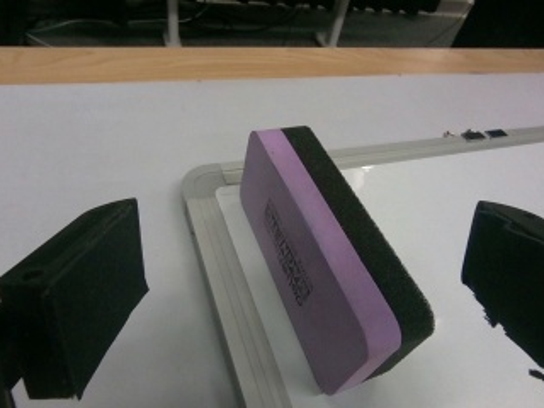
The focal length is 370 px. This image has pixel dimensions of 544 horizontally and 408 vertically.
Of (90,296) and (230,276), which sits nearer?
(90,296)

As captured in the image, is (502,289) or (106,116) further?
(106,116)

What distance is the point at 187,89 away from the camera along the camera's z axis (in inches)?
11.30

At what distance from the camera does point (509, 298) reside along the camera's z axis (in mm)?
83

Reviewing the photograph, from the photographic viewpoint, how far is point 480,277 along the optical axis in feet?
0.304

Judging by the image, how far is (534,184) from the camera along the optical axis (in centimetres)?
26.3

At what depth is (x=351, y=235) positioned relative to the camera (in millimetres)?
134

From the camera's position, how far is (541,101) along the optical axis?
1.228ft

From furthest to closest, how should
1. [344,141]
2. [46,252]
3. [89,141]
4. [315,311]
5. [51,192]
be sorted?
[344,141] → [89,141] → [51,192] → [315,311] → [46,252]

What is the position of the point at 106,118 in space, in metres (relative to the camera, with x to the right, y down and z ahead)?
(-0.112, -0.058, 0.246)

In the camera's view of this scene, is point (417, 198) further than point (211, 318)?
Yes

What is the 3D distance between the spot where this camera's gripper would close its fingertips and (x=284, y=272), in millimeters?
51

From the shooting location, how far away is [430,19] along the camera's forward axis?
239.9cm

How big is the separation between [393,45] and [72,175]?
2138mm

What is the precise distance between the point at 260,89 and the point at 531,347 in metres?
0.266

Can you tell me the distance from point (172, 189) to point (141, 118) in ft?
0.233

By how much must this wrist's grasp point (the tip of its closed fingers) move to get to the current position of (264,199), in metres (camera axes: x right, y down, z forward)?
(-0.012, -0.010, 0.056)

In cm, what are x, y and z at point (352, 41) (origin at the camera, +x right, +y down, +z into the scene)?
(42.7, -86.2, 195.8)

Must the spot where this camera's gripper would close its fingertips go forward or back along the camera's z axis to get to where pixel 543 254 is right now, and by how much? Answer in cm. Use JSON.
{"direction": "back", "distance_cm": 4.0}

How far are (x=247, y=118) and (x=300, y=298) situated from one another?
16.2 cm

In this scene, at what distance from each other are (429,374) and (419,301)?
5.9 centimetres

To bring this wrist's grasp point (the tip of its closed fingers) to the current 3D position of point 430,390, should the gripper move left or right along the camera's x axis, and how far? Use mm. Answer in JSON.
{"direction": "right", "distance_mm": 58}

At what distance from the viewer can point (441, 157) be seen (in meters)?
0.264

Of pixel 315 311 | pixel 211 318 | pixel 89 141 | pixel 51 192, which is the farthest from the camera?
pixel 89 141

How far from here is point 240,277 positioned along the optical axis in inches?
6.70

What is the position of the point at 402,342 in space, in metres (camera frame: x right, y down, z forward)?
(0.041, 0.043, 0.115)

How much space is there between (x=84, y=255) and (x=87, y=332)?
0.015 metres
